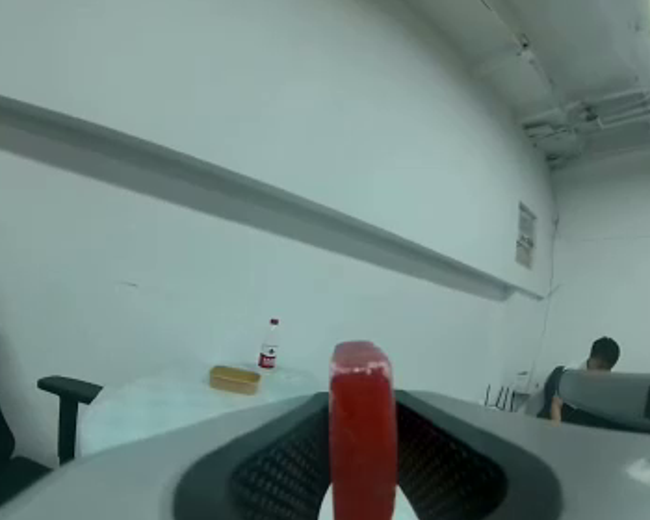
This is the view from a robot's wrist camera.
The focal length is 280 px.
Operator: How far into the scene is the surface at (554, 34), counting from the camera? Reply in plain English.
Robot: The depth of the surface at (554, 34) is 1.23 m.
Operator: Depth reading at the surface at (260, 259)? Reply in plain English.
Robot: In this image, the depth of the surface at (260, 259) is roughly 1.21 m.
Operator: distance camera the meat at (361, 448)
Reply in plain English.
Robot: Relative to the camera, the meat at (361, 448) sits at a depth of 0.07 m.
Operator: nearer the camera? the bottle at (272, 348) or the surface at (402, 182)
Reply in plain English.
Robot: Between the bottle at (272, 348) and the surface at (402, 182), the one that comes first in depth is the bottle at (272, 348).
